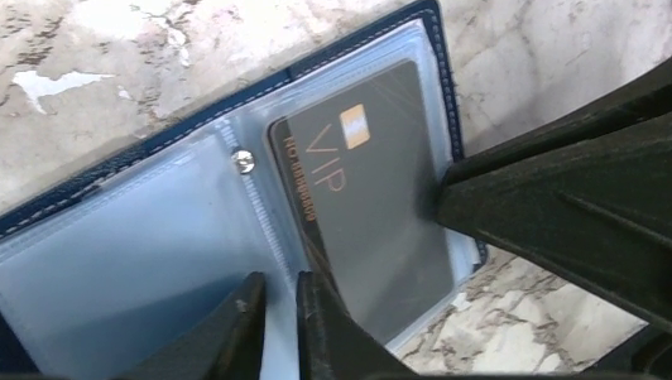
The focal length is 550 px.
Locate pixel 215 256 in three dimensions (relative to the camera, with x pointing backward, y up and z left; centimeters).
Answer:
(-14.6, -1.8, 3.3)

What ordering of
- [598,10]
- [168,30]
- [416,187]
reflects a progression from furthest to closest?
[598,10] → [416,187] → [168,30]

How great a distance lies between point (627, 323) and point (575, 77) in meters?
0.149

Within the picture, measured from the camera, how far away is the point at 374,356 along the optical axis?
8.6cm

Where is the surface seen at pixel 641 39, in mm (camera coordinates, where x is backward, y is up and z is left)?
(-264, 70, -142)

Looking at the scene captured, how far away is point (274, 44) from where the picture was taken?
5.96 inches

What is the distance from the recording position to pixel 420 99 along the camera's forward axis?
18.2cm

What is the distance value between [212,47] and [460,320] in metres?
0.142

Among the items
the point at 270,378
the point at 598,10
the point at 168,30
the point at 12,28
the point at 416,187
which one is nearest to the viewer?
the point at 12,28

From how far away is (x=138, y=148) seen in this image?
0.432ft

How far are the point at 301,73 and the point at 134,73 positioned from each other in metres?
0.047

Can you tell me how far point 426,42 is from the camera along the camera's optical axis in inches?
7.15

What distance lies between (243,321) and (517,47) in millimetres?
160

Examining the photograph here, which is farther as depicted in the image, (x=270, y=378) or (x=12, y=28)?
(x=270, y=378)

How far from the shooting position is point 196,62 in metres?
0.139

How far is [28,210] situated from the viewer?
0.119m

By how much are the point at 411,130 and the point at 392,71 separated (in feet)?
0.067

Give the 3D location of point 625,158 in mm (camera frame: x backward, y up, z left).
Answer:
(-149, 8, -77)

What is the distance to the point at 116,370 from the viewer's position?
0.134 m

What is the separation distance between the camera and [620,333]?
30.2cm

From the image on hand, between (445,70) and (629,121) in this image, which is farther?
(445,70)

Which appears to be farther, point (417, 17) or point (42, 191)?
point (417, 17)

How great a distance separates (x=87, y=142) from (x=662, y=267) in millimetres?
161
